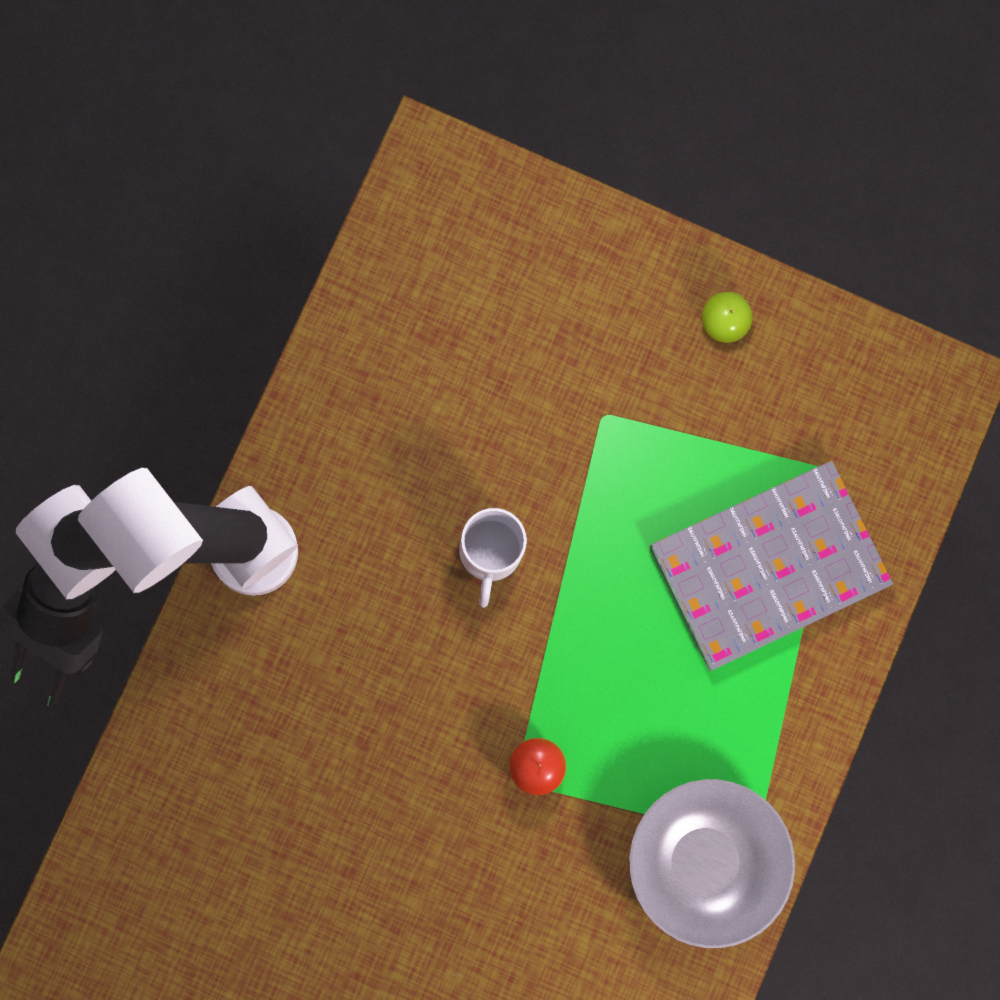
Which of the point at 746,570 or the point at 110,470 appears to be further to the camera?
the point at 110,470

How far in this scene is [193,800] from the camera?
2.470m

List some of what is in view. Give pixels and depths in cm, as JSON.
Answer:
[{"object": "book", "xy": [770, 565], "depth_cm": 252.0}, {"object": "bowl", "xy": [712, 863], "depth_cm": 248.4}]

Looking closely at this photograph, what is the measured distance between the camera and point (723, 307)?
253.6 cm

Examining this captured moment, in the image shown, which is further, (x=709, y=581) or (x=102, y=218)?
(x=102, y=218)

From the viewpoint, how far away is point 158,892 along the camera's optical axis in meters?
2.453

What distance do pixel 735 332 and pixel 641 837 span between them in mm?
602

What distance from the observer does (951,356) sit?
8.521 ft

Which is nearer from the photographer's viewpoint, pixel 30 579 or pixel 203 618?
pixel 30 579

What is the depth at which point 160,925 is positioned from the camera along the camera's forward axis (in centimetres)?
244.7

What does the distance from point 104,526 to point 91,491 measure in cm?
155.3

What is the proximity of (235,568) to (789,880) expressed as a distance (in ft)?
2.357

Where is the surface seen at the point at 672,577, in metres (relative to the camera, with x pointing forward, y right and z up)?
(2.512, 0.202, -0.091)

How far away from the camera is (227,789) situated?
2474 millimetres

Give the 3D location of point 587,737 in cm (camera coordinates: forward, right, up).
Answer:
(250.3, 10.2, -27.7)

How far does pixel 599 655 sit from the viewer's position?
99.14 inches

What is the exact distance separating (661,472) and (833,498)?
205mm

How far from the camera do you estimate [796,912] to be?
3.395 metres
